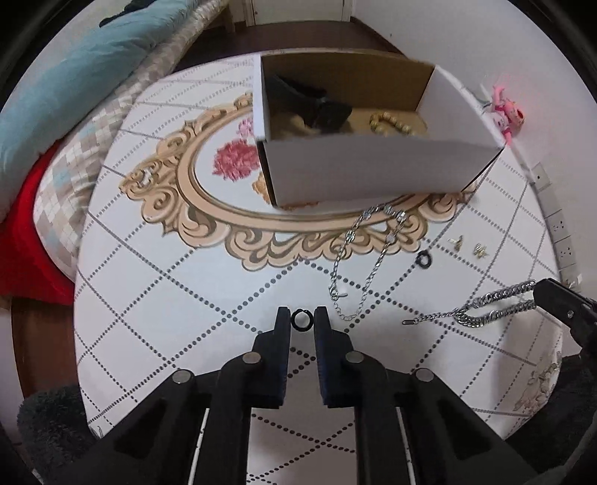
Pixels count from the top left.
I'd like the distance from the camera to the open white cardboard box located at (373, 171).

139 mm

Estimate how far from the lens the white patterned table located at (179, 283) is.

154 mm

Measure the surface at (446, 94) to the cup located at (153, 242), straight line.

not in frame

